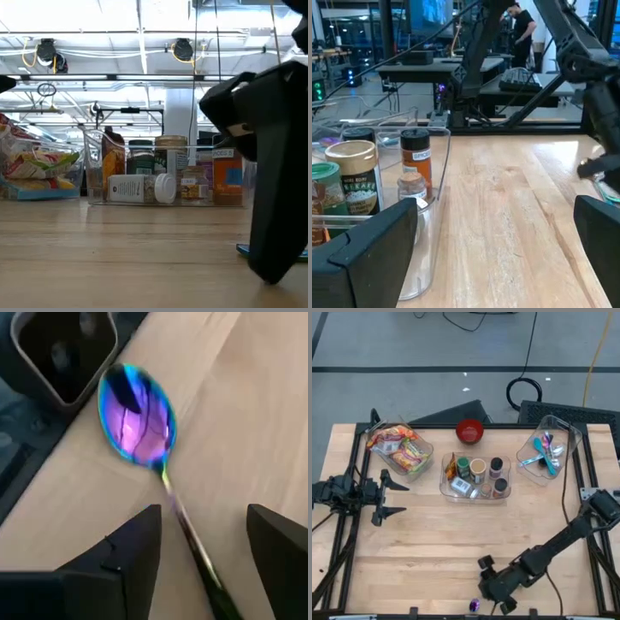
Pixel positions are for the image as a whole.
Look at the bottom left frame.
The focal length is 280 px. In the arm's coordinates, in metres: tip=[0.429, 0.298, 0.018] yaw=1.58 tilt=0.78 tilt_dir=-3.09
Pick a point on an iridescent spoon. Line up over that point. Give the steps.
Iridescent spoon: at (137, 420)
Spot straight below the gripper: (202, 519)
Offset right in the picture: about -0.028 m
Offset up in the picture: about 0.043 m
Picture right, in the arm's axes = (cos(yaw), sin(yaw)) = (cos(1.58), sin(1.58)) = (-0.009, 1.000)
Picture up, in the arm's axes = (-sin(yaw), cos(yaw)) = (-1.000, -0.009)
Move = offset right * picture right + offset up * picture up = -0.028 * (-0.009, 1.000) + 0.043 * (-1.000, -0.009) = (-0.043, -0.028) m
Target = tip + move = (0.429, 0.298) + (-0.043, -0.028) = (0.386, 0.270) m
Distance to move = sqrt((-0.043)^2 + (-0.028)^2) = 0.051 m
Lined up to begin with (within 0.02 m)? 0.051 >= 0.02, so no
